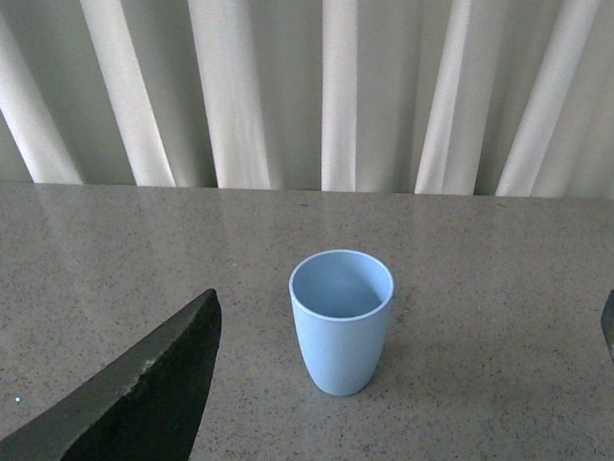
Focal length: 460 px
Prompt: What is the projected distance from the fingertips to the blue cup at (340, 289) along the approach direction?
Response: ~22.7 cm.

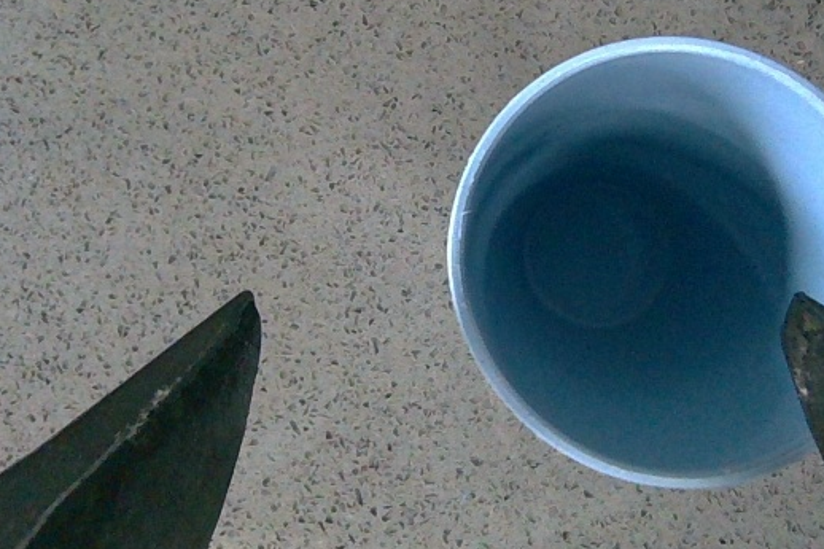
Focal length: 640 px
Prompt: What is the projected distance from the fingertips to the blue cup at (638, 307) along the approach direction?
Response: ~8.2 cm.

